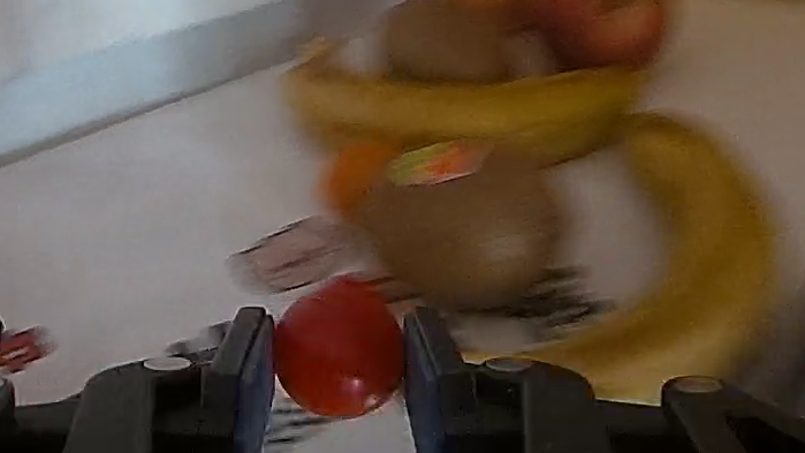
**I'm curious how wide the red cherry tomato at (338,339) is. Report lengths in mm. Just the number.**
20

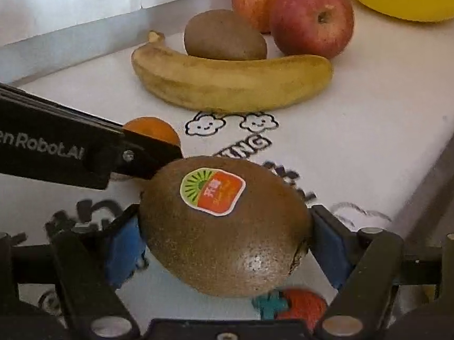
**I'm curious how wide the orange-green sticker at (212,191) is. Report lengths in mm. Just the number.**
19

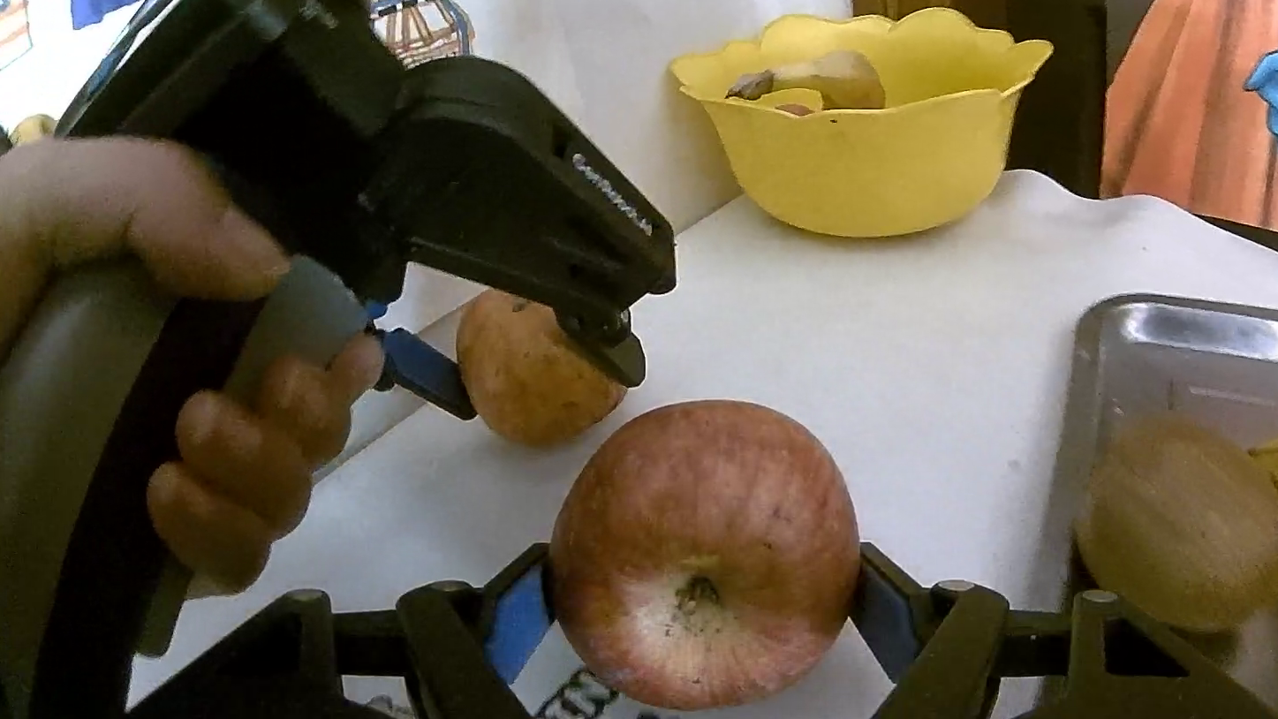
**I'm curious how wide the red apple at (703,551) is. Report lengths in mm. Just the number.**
58

